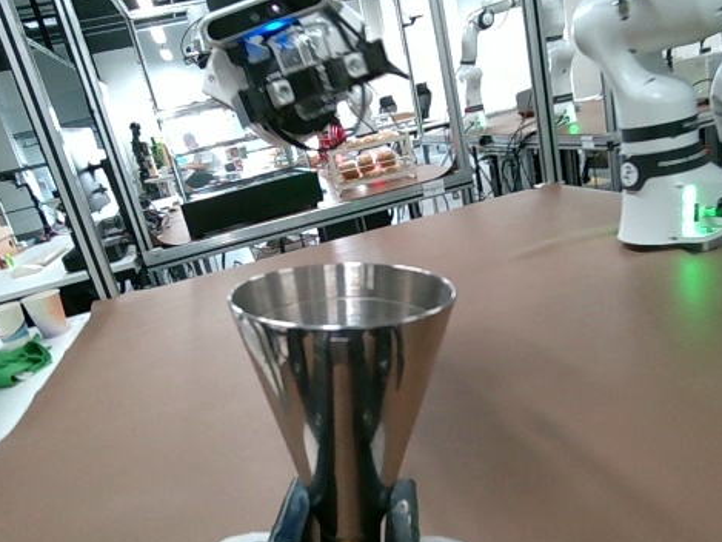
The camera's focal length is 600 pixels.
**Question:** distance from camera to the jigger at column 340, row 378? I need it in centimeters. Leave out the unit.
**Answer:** 10.4

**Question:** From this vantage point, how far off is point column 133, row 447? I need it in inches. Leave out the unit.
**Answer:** 26.6

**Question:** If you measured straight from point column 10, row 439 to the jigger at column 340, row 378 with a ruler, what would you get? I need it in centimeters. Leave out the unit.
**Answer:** 83.2

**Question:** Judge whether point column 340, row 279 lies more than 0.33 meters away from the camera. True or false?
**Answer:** false

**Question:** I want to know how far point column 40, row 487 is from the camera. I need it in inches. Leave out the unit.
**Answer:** 24.9

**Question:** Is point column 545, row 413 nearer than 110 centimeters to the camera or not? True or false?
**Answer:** true

